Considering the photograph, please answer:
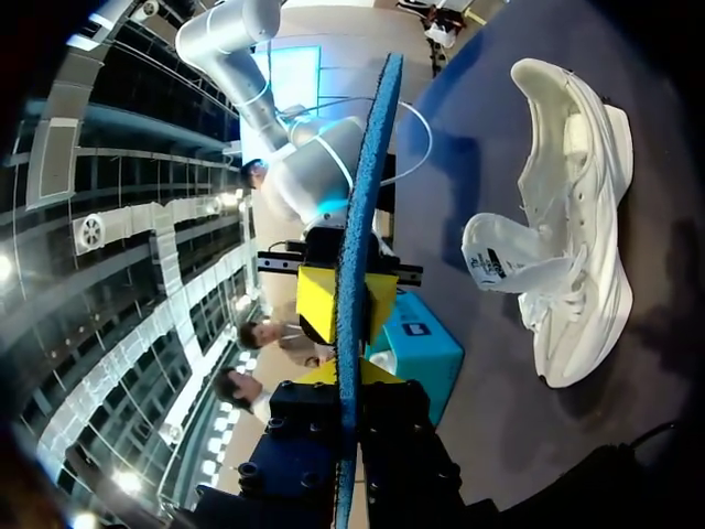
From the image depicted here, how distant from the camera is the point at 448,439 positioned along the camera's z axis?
0.38 meters

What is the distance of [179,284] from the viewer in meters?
4.51

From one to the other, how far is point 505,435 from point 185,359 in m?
6.45

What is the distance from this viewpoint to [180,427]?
10.519 feet

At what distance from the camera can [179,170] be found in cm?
440.6

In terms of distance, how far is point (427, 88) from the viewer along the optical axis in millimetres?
498

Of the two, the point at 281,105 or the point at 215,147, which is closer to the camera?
the point at 281,105

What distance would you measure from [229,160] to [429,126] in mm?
7551

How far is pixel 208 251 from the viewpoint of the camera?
5.86 m

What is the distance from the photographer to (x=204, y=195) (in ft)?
17.75

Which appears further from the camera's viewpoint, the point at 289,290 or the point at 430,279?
the point at 289,290

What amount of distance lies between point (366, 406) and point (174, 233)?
6.12m

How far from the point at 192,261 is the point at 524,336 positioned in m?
6.71

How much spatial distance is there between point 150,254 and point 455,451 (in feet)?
20.26

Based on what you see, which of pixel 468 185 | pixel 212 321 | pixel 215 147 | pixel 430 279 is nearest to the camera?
pixel 468 185

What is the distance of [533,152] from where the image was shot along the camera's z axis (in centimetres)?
13.1

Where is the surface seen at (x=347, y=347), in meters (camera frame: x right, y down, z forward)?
(-0.001, 0.026, 0.074)

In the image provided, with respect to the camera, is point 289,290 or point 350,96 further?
point 289,290

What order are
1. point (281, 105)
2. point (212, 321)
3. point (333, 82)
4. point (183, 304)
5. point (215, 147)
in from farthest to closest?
point (212, 321), point (215, 147), point (183, 304), point (333, 82), point (281, 105)

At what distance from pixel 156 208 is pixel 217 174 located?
105.55 inches

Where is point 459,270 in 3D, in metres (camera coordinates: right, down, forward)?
(0.222, 0.001, 0.438)

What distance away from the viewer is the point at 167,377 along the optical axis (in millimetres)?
3778

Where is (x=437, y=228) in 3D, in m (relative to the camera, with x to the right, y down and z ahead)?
(0.218, -0.103, 0.547)
